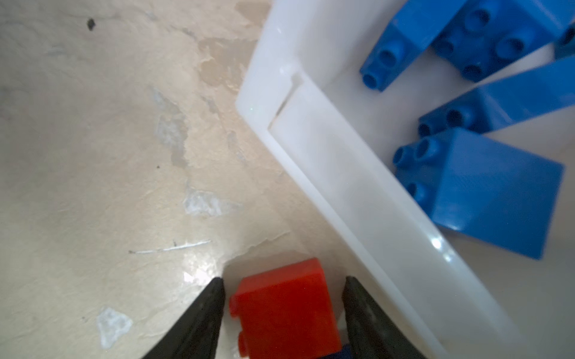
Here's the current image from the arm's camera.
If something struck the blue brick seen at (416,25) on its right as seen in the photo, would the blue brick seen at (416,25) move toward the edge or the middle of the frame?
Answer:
the middle
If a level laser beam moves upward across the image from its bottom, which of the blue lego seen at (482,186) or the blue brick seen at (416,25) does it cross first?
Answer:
the blue lego
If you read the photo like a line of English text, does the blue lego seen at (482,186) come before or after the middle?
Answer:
after
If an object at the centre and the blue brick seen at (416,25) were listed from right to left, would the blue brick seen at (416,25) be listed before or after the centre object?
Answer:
before
